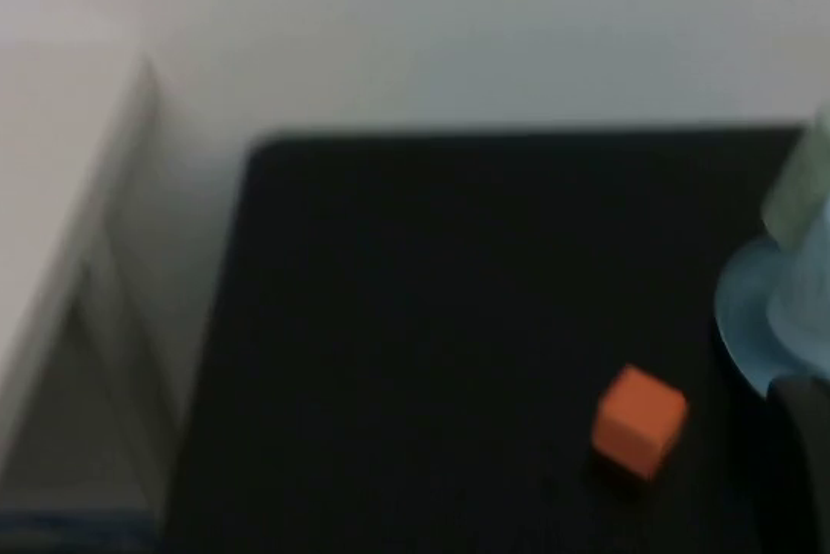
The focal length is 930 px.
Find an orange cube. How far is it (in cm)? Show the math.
Location: (640, 417)
Endpoints: (615, 461), (659, 382)
Apparent span = sqrt((659 - 615)^2 + (461 - 382)^2) = 90 px
True span ≈ 4.6 cm
Depth = focal length * true span / apparent span = 930 * 4.6 / 90 = 47.5 cm
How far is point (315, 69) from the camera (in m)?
0.647
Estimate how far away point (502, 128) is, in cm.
69.0
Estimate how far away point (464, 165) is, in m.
0.658
